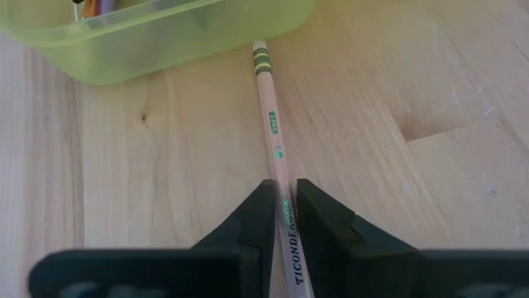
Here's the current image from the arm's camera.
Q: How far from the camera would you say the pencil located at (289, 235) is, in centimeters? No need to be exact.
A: 10cm
